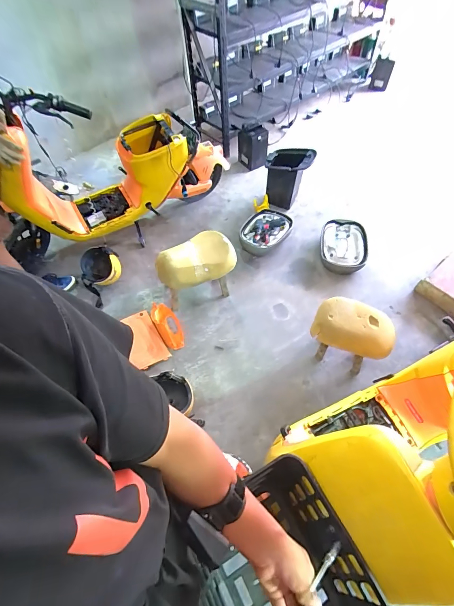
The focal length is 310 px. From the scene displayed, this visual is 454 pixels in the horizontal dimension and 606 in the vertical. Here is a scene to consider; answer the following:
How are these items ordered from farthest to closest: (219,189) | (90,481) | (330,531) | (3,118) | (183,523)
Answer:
1. (219,189)
2. (3,118)
3. (330,531)
4. (183,523)
5. (90,481)

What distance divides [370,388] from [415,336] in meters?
0.602

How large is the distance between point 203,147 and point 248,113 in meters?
0.791

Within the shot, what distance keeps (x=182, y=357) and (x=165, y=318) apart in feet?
0.830

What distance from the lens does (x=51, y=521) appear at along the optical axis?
0.188 metres

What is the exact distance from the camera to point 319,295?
1701mm

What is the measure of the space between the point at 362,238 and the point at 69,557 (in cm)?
188.3

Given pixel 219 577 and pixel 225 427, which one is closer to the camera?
pixel 219 577

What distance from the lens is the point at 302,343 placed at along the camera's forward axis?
5.160ft

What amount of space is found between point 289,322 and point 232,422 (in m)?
0.601

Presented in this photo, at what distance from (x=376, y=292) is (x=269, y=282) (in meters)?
0.609

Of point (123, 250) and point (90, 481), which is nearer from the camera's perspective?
point (90, 481)

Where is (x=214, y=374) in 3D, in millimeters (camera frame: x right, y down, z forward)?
(-61, 351, 1517)

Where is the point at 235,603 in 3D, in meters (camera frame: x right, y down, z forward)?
(0.015, 0.560, 0.572)

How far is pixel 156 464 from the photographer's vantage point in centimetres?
38.4

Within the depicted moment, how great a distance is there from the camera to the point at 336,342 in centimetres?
136.9

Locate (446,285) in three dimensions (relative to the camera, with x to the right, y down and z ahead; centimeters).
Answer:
(119.4, -9.3, 166.6)

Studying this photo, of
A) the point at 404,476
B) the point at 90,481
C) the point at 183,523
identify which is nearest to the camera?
the point at 90,481

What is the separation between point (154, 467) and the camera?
1.261ft

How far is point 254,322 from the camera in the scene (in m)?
1.694

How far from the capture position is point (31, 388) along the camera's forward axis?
7.39 inches

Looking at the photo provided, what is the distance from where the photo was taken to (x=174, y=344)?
1.554 metres

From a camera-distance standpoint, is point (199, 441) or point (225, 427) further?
point (225, 427)
